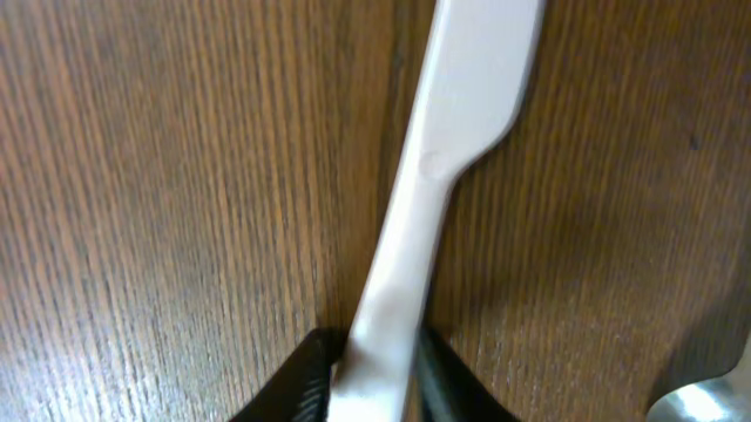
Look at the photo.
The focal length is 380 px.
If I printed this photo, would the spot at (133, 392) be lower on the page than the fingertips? yes
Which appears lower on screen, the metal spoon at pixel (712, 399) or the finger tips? the metal spoon at pixel (712, 399)
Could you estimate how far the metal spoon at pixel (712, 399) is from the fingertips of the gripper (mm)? 106 mm
